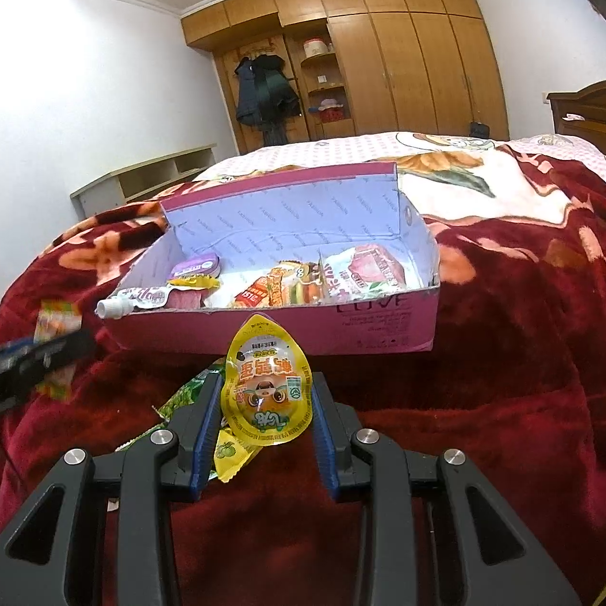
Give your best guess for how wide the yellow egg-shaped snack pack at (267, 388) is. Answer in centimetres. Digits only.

3.3

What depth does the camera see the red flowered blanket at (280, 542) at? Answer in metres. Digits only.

0.110

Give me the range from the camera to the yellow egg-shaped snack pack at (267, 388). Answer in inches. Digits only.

4.2

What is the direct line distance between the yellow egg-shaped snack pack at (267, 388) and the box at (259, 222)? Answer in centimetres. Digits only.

25.0

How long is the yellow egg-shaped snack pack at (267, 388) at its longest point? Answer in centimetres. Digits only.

5.1

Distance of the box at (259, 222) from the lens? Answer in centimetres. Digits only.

32.4

